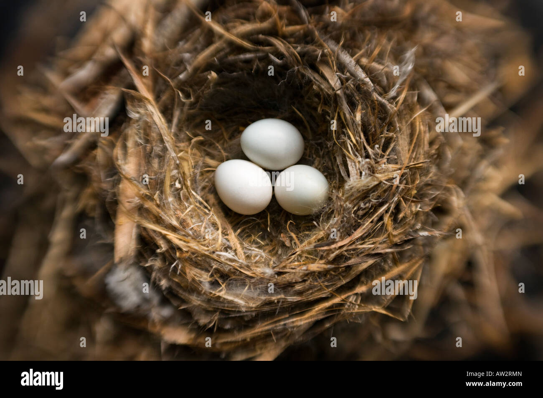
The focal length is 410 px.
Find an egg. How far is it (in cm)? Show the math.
Pixel: (272, 144)
Edges: (241, 137), (303, 149)
Span in the image = sqrt((303 - 241)^2 + (149 - 137)^2) = 63 px
True span: about 1.9 cm
Depth = focal length * true span / span in the image = 410 * 1.9 / 63 = 12.4 cm
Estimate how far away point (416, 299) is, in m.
0.103
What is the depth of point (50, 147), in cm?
10.2
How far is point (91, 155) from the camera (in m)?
0.101
